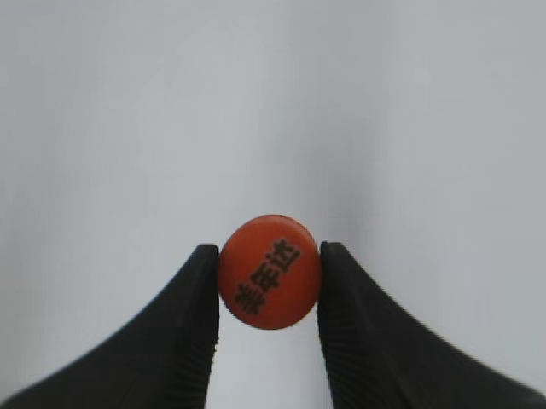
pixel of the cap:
269,271
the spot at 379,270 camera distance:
430 mm
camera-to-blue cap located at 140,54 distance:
Not in view
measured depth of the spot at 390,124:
453 mm
